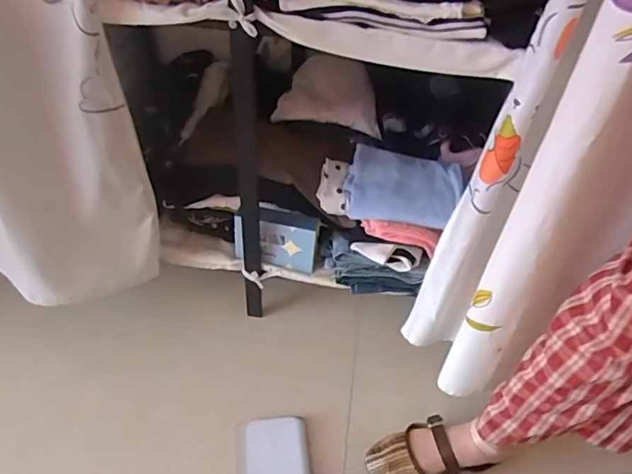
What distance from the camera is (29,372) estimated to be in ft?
3.083

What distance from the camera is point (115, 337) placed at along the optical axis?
1.002 m

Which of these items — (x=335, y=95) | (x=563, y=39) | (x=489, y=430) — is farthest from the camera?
(x=335, y=95)

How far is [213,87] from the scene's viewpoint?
44.26 inches

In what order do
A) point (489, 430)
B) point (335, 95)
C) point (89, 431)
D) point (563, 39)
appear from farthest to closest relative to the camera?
point (335, 95), point (89, 431), point (489, 430), point (563, 39)

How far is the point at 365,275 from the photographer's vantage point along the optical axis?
2.999 ft

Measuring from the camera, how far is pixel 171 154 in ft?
3.399

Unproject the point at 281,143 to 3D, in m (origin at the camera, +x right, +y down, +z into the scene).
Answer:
(-0.063, -0.171, 0.965)

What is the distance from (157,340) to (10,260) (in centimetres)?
29.6

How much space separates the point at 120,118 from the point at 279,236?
324mm

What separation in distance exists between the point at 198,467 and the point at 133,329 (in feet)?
0.949

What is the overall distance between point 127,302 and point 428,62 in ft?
2.387

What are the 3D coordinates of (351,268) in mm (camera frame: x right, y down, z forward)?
(61, 55, 911)

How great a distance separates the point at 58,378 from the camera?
37.06 inches

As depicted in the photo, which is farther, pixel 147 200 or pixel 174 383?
pixel 174 383

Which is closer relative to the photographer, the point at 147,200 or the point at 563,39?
the point at 563,39

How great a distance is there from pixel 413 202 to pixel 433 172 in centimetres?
9.2

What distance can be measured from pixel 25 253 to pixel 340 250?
0.491 meters

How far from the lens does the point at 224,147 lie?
0.962 metres

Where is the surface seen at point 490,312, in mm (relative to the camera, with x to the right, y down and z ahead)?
(239, 103, 716)

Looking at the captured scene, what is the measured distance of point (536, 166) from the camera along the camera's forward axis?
57.6 centimetres

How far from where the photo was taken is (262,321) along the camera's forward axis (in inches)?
41.87

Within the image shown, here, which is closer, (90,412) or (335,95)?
(90,412)
